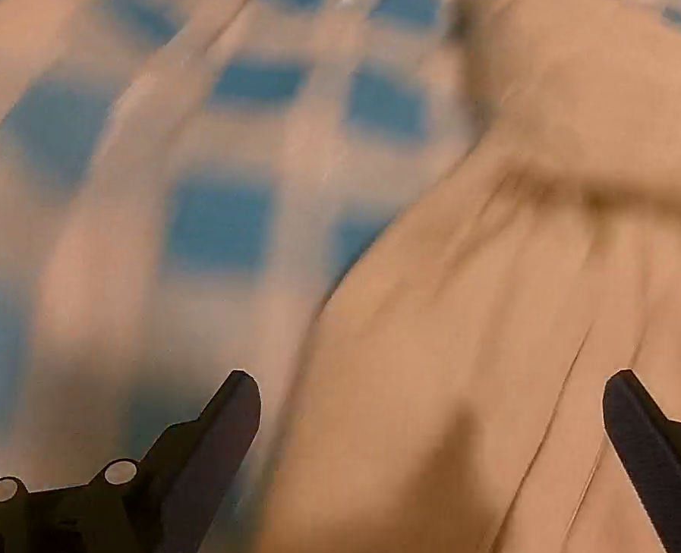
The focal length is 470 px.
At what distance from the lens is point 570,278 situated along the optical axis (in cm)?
19.9

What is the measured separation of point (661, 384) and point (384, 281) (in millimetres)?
136

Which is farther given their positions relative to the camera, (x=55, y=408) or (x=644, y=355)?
(x=644, y=355)

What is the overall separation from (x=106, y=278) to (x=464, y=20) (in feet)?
0.982

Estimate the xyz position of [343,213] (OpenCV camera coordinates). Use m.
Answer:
(0.001, -0.029, 0.220)

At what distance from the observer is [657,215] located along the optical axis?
0.716 feet

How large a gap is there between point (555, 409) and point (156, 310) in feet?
0.539

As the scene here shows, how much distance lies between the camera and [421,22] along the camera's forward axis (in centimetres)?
30.3

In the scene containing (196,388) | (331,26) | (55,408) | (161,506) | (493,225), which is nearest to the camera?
(161,506)

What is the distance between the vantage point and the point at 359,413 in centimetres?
16.8

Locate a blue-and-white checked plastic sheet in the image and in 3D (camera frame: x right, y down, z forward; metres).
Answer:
(144,120), at (-0.097, -0.072, 0.203)

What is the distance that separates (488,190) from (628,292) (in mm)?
87

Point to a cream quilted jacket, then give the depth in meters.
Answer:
(645, 302), 0.192 meters

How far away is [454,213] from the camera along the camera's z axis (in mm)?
214

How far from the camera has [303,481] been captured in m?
0.154

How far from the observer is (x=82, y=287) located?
0.163m

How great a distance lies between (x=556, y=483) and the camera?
0.504 feet

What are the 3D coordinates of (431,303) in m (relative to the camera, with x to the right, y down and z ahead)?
(0.037, 0.011, 0.191)

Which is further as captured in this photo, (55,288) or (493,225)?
(493,225)
